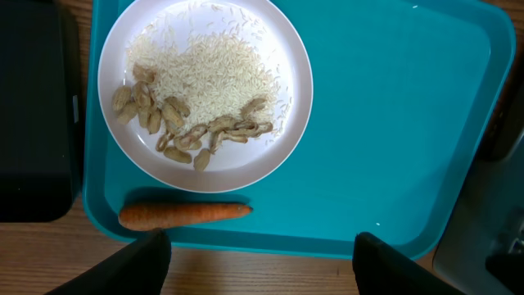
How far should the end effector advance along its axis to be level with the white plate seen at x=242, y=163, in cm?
16.8
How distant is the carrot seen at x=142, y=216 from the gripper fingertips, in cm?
19.5
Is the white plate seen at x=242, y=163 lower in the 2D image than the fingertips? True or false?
false
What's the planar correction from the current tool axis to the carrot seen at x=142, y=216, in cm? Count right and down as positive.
-11.4, 9.7
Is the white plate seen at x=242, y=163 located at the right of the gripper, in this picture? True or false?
false
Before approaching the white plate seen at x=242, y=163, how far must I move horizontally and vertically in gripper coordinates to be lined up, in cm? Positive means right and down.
-2.0, 6.2
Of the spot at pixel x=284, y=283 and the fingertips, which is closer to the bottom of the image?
the spot at pixel x=284, y=283
